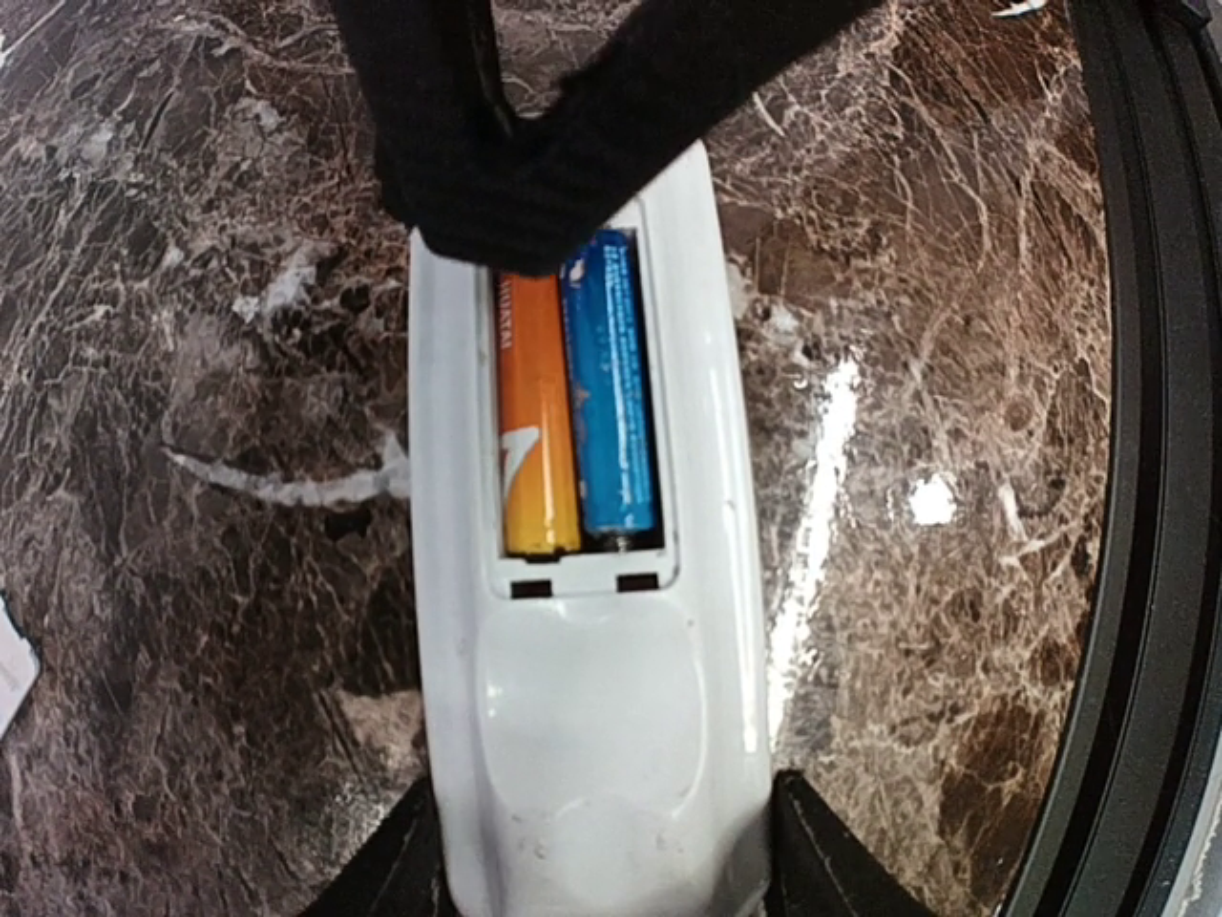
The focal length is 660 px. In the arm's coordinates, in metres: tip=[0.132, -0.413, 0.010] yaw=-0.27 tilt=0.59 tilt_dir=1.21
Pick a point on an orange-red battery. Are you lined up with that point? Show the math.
Orange-red battery: at (537, 434)
Going straight down, the gripper lands at: (610, 808)
Offset right in the picture ≈ -0.010 m
Offset up in the picture ≈ 0.055 m
Picture right, in the arm's axes = (cos(yaw), sin(yaw)) = (cos(-0.27), sin(-0.27)) = (0.964, -0.267)
Picture up, in the arm's axes = (-sin(yaw), cos(yaw)) = (0.267, 0.964)
Move = offset right × picture right + offset up × picture up = -0.010 × (0.964, -0.267) + 0.055 × (0.267, 0.964) = (0.005, 0.056) m
Target = tip + move = (0.132, -0.413) + (0.005, 0.056) = (0.137, -0.357) m
Distance to move = √(0.005² + 0.056²) = 0.056 m
Lined up (within 0.02 m)? 0.056 ≥ 0.02, so no
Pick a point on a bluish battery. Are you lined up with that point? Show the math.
Bluish battery: at (608, 392)
Going straight down, the gripper lands at: (610, 808)
Offset right in the picture ≈ 0.000 m
Offset up in the picture ≈ 0.061 m
Picture right, in the arm's axes = (cos(yaw), sin(yaw)) = (cos(-0.27), sin(-0.27)) = (0.964, -0.267)
Picture up, in the arm's axes = (-sin(yaw), cos(yaw)) = (0.267, 0.964)
Move = offset right × picture right + offset up × picture up = 0.000 × (0.964, -0.267) + 0.061 × (0.267, 0.964) = (0.016, 0.059) m
Target = tip + move = (0.132, -0.413) + (0.016, 0.059) = (0.148, -0.354) m
Distance to move = √(0.016² + 0.059²) = 0.061 m
Lined up (within 0.02 m)? 0.061 ≥ 0.02, so no
